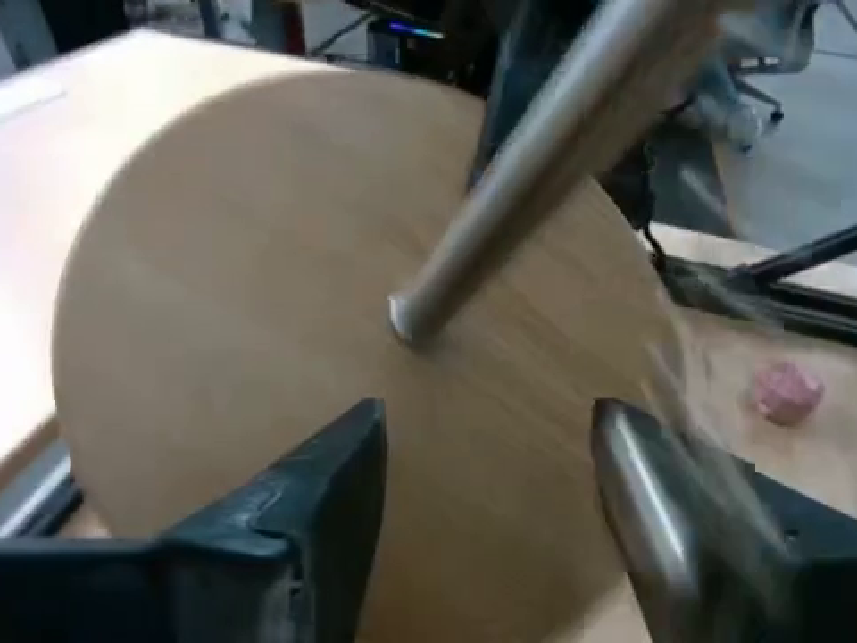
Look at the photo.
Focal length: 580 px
> Fingertips to the round wooden disc at (245,179), what's the distance? Give it in inches. Format: JSON
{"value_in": 3.7}
